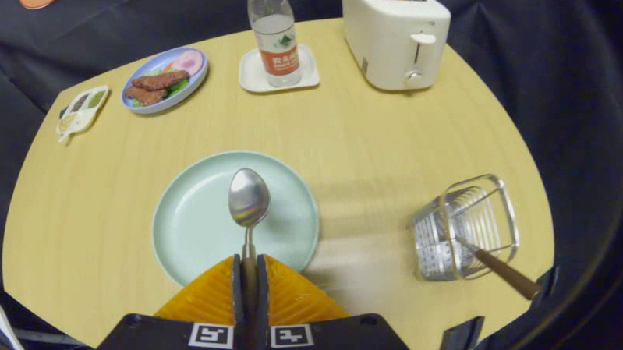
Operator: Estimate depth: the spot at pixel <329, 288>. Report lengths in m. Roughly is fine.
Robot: 0.26 meters
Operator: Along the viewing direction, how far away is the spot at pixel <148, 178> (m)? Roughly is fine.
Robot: 0.33 meters
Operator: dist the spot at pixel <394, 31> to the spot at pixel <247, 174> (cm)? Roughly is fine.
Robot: 28 centimeters
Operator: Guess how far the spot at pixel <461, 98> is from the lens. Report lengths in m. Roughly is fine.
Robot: 0.38 meters
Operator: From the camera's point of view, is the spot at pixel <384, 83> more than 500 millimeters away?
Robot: no
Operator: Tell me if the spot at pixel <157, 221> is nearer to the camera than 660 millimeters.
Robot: yes
